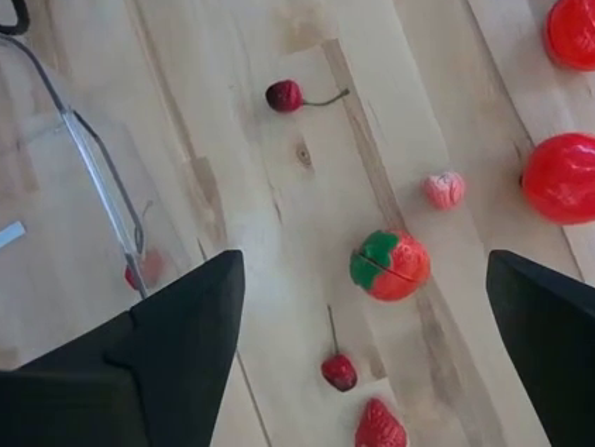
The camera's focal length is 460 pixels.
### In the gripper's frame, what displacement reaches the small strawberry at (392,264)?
right by 0.023m, down by 0.075m, forward by 0.135m

